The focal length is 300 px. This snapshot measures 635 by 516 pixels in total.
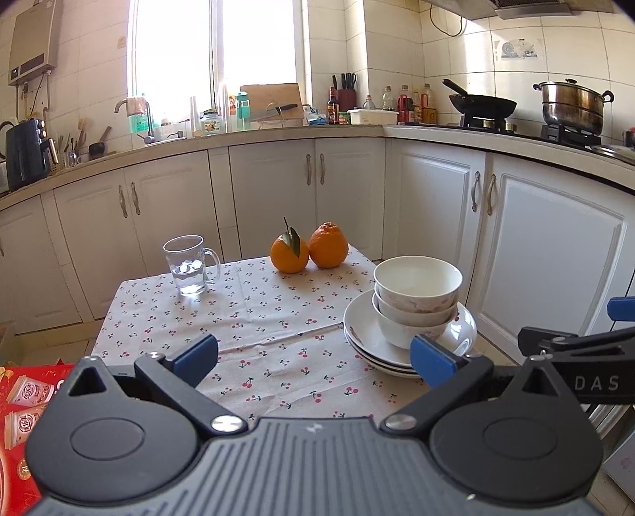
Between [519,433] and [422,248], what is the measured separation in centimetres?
132.2

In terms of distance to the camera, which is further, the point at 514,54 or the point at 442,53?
the point at 442,53

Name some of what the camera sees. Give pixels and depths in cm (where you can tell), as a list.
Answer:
- cherry-print tablecloth (254, 318): 46.8 cm
- red carton (20, 401)
- glass mug (189, 264)

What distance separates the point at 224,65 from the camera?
4.644 feet

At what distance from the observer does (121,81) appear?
1.155 m

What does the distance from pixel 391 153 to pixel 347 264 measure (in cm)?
92.8

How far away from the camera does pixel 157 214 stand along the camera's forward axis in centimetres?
112.4

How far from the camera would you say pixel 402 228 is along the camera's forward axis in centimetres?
139.8

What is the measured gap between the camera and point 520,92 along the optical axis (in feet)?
3.127

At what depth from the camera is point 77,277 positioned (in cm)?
106.6

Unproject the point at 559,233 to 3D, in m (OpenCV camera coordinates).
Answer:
(0.700, -0.096, 0.628)

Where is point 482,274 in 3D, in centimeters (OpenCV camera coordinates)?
(61.7, 2.7, 96.4)

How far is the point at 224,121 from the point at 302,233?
2.550ft

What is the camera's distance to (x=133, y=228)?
110.3cm

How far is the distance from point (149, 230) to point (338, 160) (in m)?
0.907

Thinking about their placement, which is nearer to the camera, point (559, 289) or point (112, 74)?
point (559, 289)

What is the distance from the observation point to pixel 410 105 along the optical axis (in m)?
1.459
